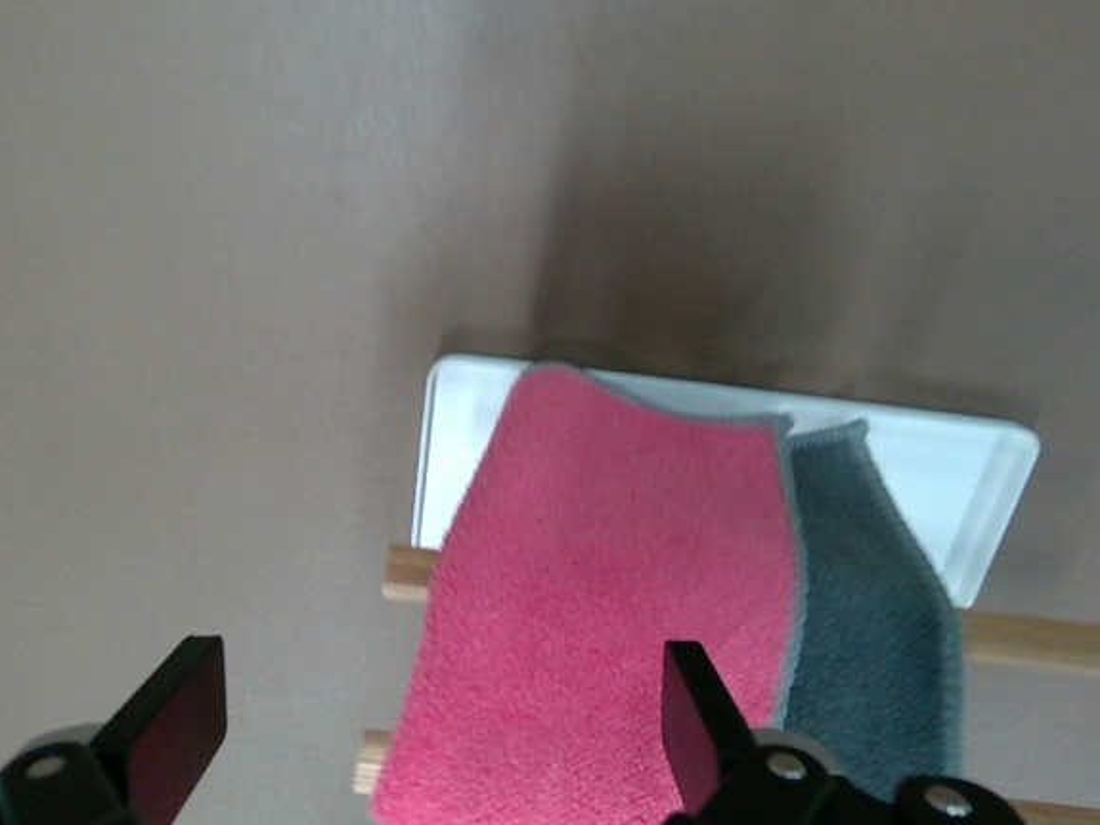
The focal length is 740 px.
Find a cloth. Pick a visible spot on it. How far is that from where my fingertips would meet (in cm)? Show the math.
Where the fingertips would meet: pixel (447, 654), depth ≈ 16.4 cm
Cloth: pixel (622, 527), depth ≈ 20.9 cm
Forward = object depth − fingertip depth = 20.9 − 16.4 = 4.5 cm
Right of the fingertips ≈ 4.7 cm
Down from the fingertips ≈ -1.9 cm
Distance = √(forward² + right² + down²) = √(4.5² + 4.7² + (-1.9)²) = 6.8 cm
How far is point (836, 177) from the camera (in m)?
0.264
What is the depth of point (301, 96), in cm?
25.5
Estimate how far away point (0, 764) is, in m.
0.369
